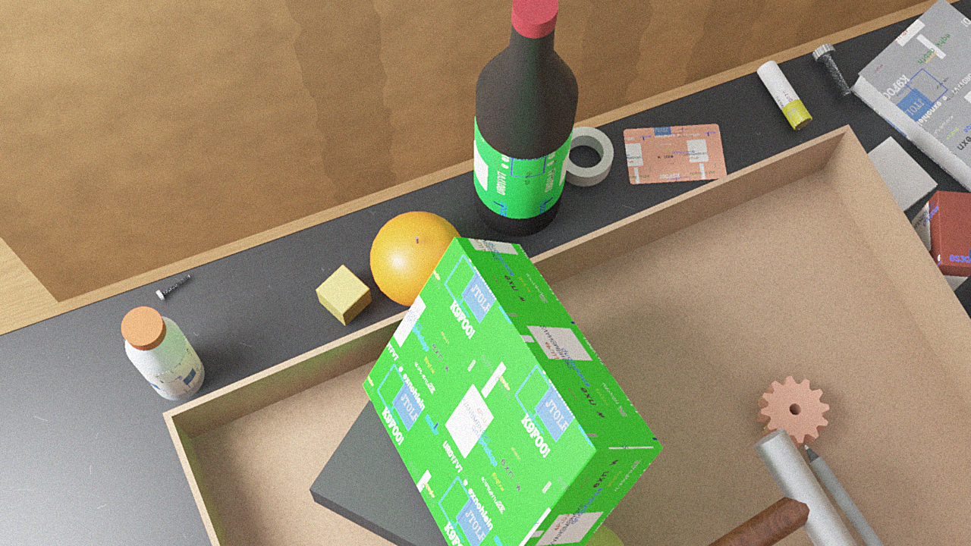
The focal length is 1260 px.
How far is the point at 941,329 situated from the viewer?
102.9cm

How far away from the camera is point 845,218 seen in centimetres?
109.8

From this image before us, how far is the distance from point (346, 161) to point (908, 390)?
33.32 inches

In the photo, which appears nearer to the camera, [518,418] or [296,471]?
[518,418]

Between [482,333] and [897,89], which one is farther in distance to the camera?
[897,89]

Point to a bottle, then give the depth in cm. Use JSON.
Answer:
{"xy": [523, 125], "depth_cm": 90.9}

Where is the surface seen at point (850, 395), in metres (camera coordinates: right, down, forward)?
(0.301, 0.101, 1.040)

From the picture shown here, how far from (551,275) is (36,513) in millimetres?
453

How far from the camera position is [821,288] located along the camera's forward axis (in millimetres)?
1074

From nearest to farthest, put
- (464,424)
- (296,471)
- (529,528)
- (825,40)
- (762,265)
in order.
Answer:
1. (529,528)
2. (464,424)
3. (296,471)
4. (762,265)
5. (825,40)

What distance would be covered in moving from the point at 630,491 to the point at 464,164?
2.823 feet

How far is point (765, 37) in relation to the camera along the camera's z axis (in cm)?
180.0

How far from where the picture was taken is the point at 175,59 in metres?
1.305

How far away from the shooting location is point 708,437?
3.364ft

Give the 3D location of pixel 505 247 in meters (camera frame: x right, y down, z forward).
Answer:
(0.015, -0.019, 0.943)

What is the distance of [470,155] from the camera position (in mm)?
1782

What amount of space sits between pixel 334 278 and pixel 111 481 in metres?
0.240

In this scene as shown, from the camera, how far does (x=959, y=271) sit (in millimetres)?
1009
